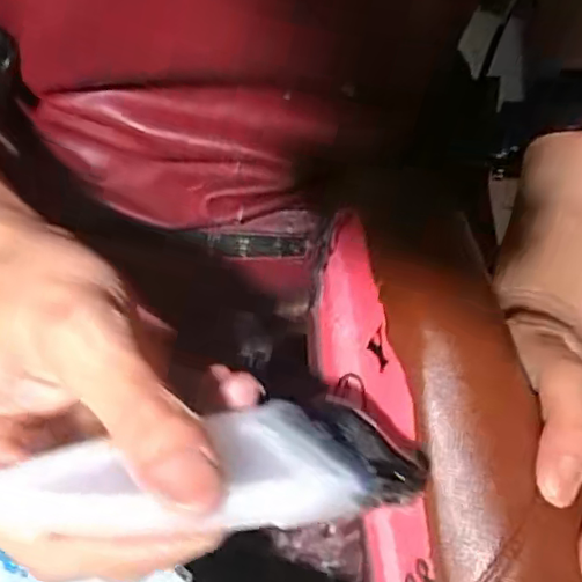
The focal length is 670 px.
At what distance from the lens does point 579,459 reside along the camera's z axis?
23.7cm

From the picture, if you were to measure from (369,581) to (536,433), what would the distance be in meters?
0.089

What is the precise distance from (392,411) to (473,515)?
43 millimetres

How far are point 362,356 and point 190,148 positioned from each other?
169 millimetres

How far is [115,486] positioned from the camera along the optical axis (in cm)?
18.4

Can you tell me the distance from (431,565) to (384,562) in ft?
0.096

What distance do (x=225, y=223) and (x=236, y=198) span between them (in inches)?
0.69

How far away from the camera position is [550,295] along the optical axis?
375 mm

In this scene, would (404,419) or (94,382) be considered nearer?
(94,382)

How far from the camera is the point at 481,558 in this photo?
0.227 m

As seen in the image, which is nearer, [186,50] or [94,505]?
[94,505]

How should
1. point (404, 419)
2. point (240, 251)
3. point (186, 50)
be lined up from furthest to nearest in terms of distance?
point (240, 251)
point (186, 50)
point (404, 419)

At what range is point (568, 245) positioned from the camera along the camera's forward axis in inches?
15.16

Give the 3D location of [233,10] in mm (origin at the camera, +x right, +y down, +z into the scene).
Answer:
(-26, -118, 295)

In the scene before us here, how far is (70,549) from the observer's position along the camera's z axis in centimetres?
17.7

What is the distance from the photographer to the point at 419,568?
0.782 ft

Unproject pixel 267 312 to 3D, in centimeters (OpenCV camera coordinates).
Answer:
(-1.8, 1.6, 47.4)

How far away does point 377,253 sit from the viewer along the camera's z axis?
0.269 metres

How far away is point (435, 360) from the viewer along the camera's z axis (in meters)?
0.242

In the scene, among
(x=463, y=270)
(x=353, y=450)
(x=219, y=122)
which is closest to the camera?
(x=353, y=450)

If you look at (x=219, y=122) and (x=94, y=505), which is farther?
(x=219, y=122)

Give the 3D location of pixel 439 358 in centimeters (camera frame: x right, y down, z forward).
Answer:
(5.0, 2.4, 24.2)

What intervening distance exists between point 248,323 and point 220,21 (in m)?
0.216
